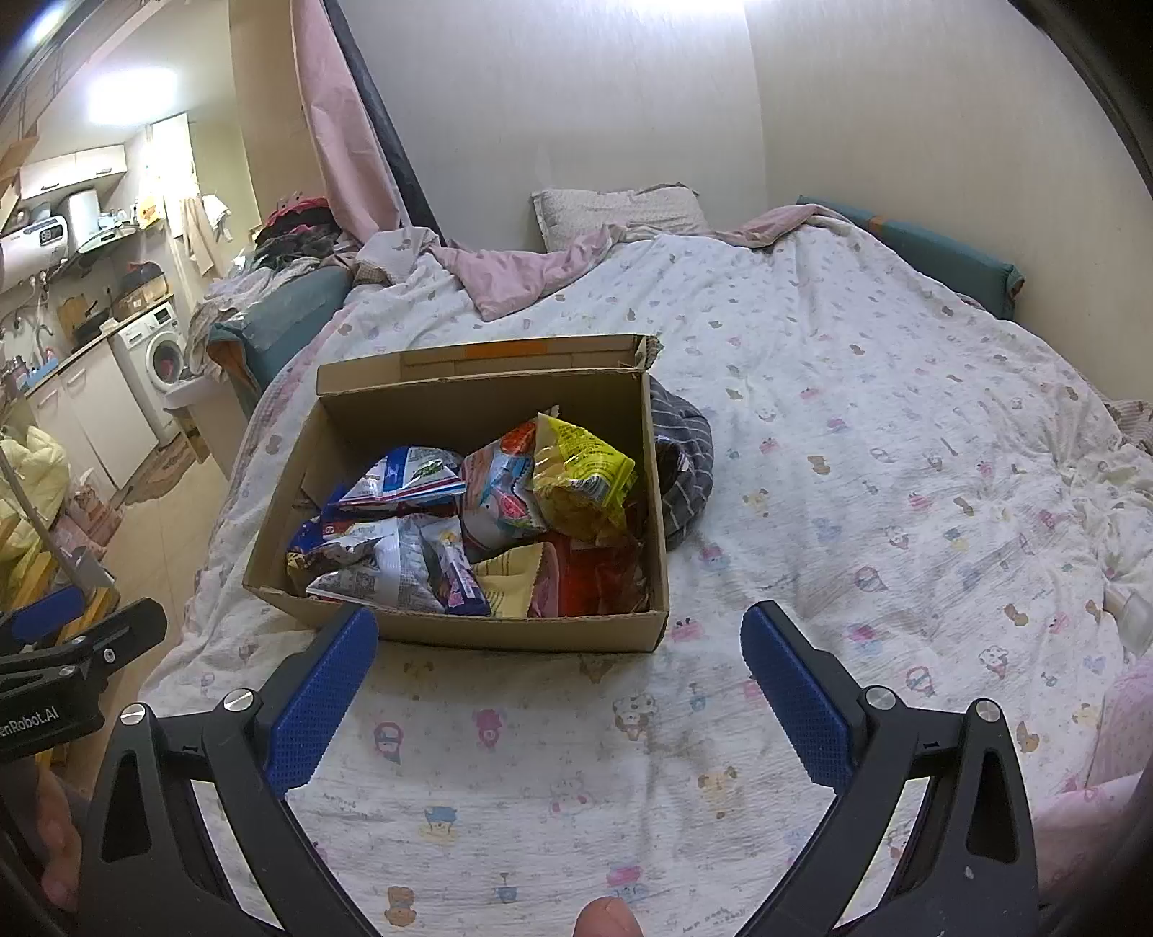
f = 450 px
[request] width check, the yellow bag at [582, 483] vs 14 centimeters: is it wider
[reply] No
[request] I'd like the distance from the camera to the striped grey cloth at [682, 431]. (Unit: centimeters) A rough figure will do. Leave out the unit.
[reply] 39
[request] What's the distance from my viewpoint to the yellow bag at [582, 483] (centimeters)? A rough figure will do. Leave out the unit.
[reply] 25
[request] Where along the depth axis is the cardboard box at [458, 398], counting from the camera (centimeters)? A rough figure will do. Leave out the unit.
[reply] 34
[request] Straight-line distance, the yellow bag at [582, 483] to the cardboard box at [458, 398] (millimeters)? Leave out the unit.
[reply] 148
